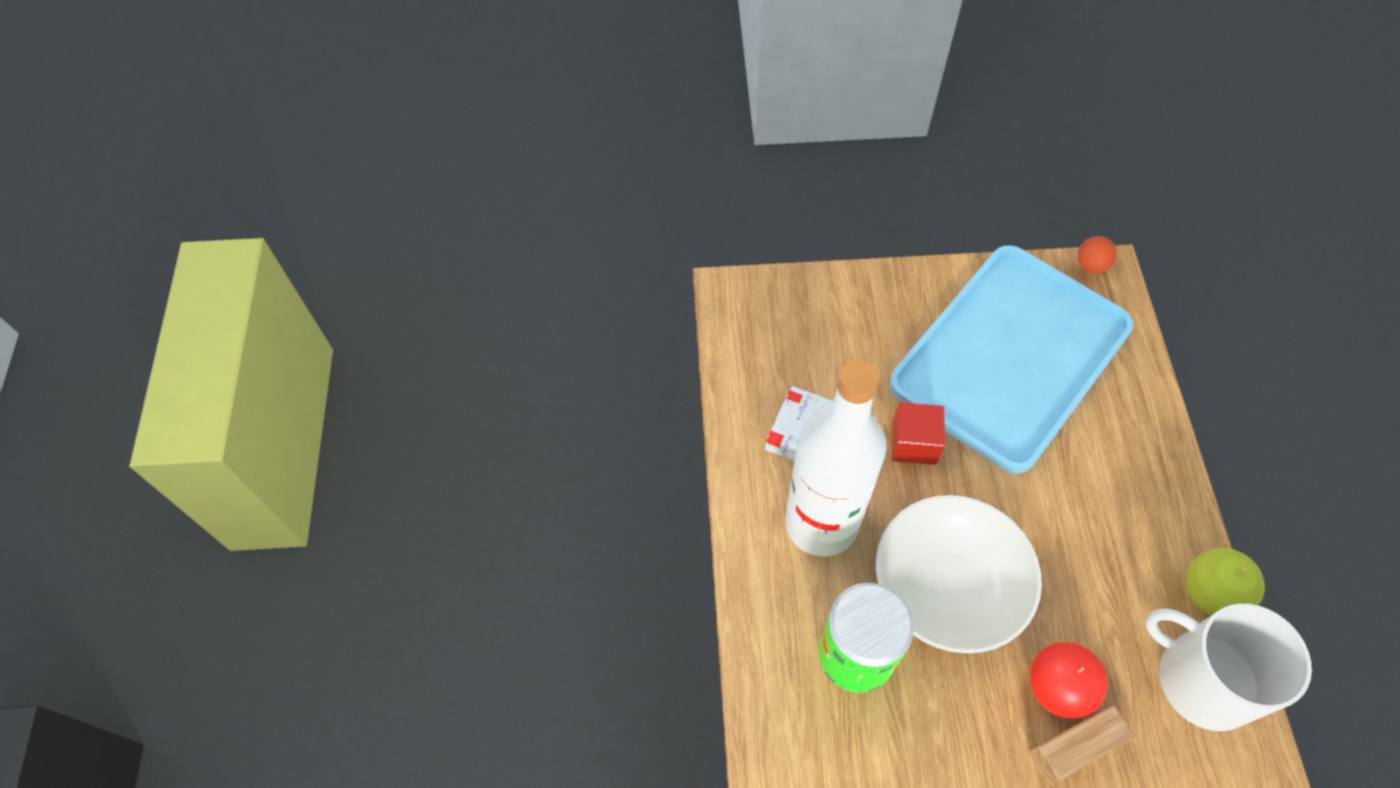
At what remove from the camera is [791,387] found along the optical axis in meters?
1.098

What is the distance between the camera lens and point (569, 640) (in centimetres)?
193.8

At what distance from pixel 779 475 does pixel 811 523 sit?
0.117 m

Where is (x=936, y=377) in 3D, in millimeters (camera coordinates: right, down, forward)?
(262, -18, 1130)

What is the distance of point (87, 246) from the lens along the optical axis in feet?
7.871

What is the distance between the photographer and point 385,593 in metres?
1.986

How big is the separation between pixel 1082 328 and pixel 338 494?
5.003 ft

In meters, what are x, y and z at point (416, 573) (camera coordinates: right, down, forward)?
(-0.558, 0.353, 2.005)

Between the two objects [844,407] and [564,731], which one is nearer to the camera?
[844,407]

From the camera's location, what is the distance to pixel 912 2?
2172mm

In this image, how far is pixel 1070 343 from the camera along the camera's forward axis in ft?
3.771

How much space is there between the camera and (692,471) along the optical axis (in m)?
2.105

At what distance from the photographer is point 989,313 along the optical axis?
3.838 ft

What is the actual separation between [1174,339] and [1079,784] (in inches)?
61.80

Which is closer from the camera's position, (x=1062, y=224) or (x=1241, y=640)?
(x=1241, y=640)

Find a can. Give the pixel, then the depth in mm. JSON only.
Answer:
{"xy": [865, 637], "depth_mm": 883}

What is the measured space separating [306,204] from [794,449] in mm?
1815

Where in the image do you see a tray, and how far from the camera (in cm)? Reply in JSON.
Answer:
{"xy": [1012, 357], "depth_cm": 114.1}

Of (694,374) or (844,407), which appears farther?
(694,374)
